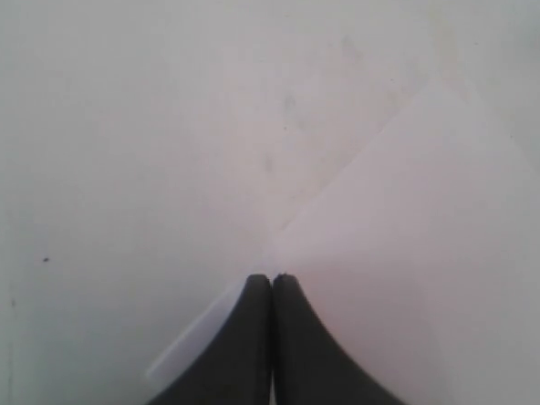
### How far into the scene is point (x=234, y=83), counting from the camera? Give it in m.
Somewhere near 0.16 m.

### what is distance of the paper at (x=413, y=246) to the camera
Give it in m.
It's about 0.18 m away.

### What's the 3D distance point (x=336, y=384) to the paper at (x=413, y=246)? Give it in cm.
It's about 12 cm.

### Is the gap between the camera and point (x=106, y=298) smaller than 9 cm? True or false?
False.

